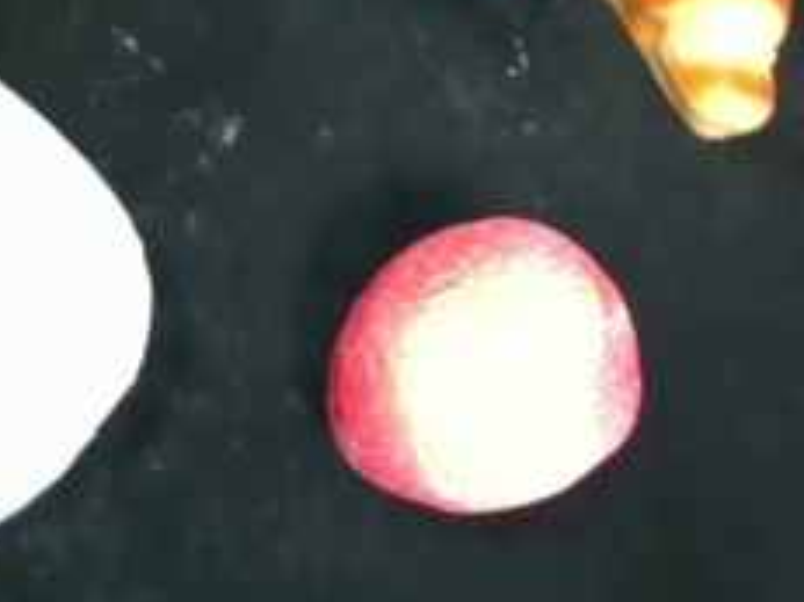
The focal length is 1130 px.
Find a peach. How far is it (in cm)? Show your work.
Position in the image: (489, 363)
Endpoints: (328, 365), (642, 365)
Apparent size = 642 - 328 = 314 px
Physical size ≈ 7.2 cm
Depth = focal length × physical size / apparent size = 1130 × 7.2 / 314 = 25.9 cm
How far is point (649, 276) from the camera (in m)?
0.33
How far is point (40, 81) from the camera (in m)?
0.29
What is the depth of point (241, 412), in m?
0.28
